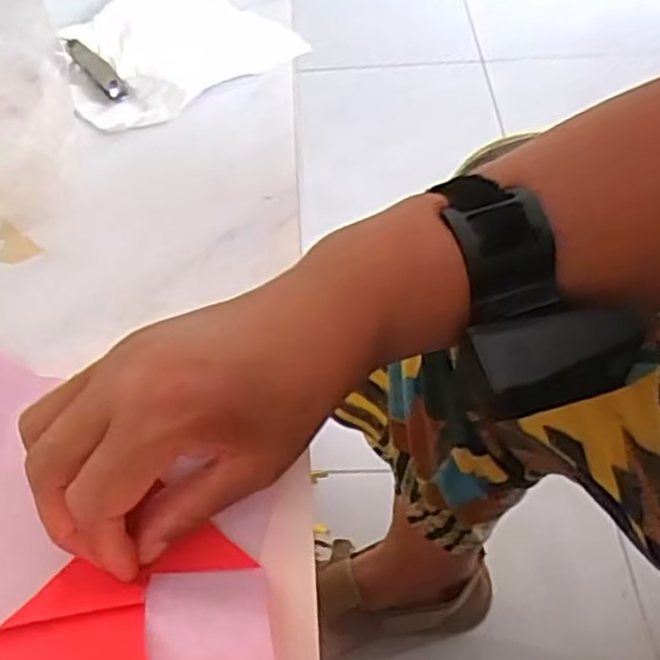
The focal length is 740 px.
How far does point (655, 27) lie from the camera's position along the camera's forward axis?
1307mm

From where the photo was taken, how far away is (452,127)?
1.121 metres

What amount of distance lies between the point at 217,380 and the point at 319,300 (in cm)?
5.6

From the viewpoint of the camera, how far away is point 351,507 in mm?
673

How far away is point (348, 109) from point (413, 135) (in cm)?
10.4

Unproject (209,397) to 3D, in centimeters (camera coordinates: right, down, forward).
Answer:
(-4.1, 2.3, 24.4)

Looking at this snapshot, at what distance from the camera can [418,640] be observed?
67.1 centimetres

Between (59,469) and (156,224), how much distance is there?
18.5 centimetres

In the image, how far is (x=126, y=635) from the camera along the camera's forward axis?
0.250m

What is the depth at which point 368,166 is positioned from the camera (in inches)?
43.38

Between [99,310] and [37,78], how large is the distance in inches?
4.60

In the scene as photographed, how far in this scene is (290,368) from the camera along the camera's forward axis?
0.262m

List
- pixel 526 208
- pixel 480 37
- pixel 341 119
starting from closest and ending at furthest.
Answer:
1. pixel 526 208
2. pixel 341 119
3. pixel 480 37

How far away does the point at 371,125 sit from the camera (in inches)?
43.04

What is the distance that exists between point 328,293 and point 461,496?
0.956 feet

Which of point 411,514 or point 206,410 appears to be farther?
point 411,514

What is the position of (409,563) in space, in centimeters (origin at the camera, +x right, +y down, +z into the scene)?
(6.5, 19.8, 62.5)

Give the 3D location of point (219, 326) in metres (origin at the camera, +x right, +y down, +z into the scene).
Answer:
(-0.041, -0.001, 0.270)

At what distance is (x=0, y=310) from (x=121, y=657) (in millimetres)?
195

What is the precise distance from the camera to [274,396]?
257mm

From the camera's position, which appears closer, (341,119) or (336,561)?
(336,561)

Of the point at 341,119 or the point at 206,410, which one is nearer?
the point at 206,410

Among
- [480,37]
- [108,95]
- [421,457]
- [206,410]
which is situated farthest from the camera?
[480,37]
